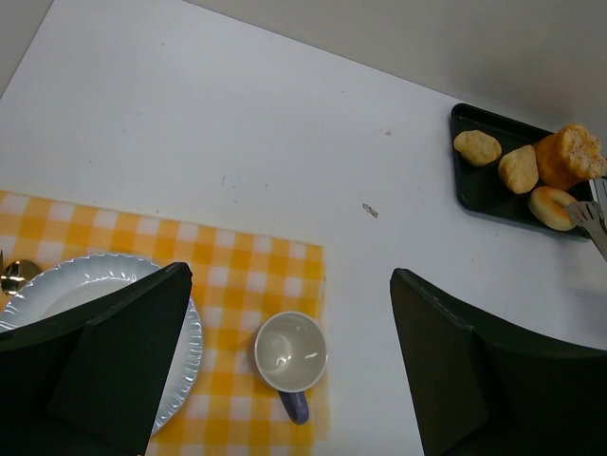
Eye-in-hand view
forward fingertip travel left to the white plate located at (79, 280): 0.140 metres
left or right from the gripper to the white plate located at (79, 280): left
